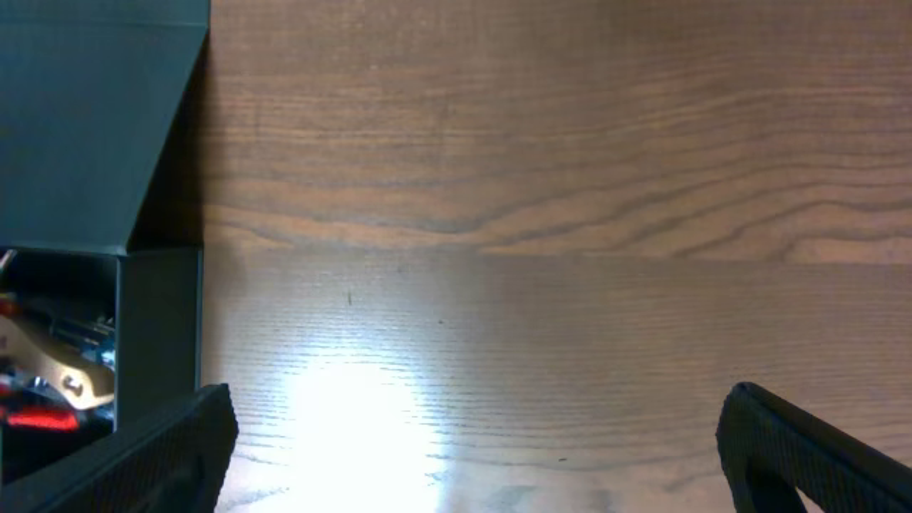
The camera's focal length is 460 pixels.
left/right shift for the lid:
26 cm left.
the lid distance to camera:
34 cm.
